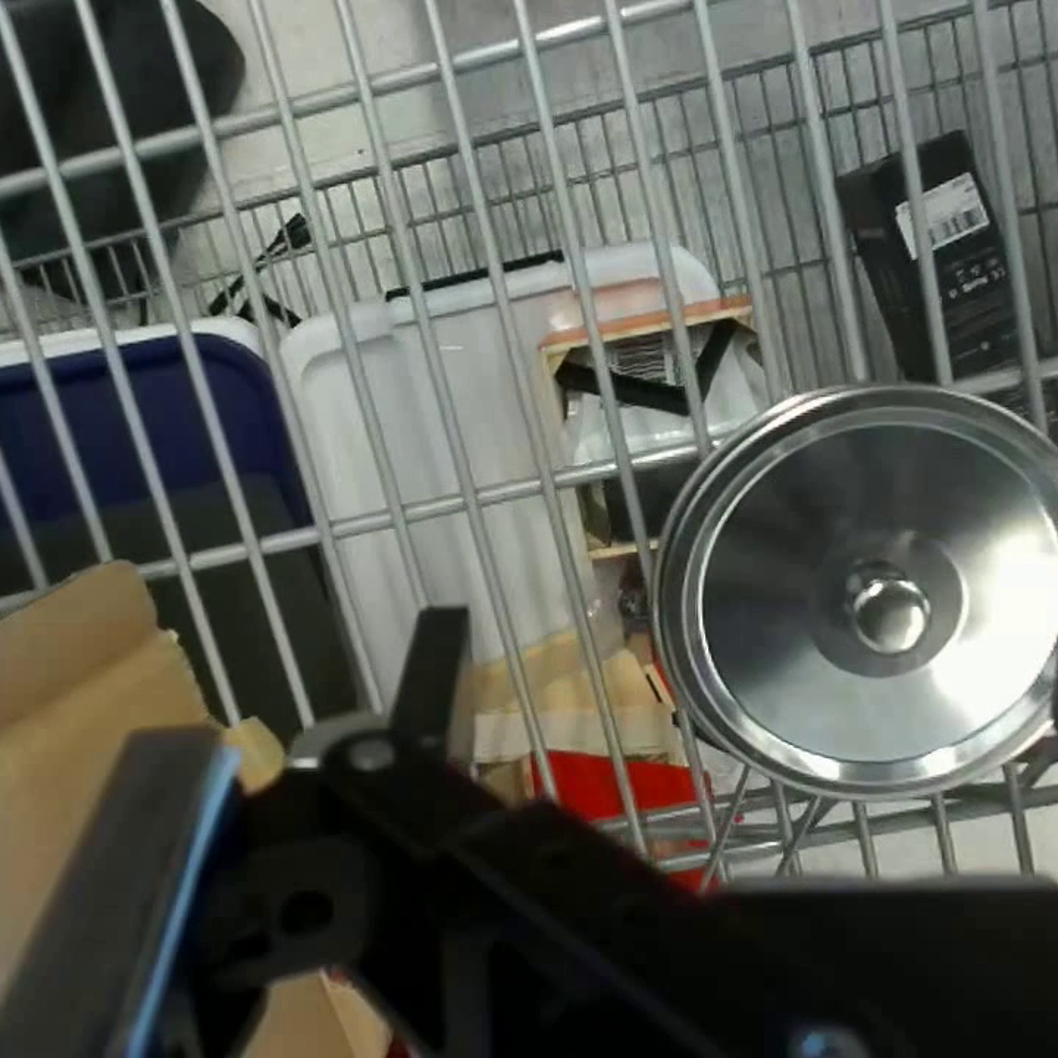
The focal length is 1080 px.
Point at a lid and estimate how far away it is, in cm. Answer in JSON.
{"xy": [886, 534], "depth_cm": 26.2}
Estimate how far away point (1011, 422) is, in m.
0.248
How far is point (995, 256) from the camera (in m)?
0.725
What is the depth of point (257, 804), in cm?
11.3
